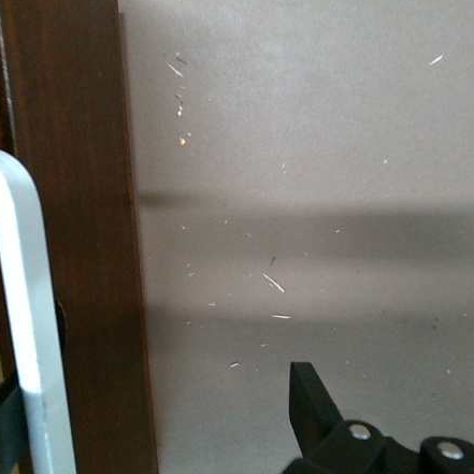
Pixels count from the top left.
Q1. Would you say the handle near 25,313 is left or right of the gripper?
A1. It's left for the handle near 25,313.

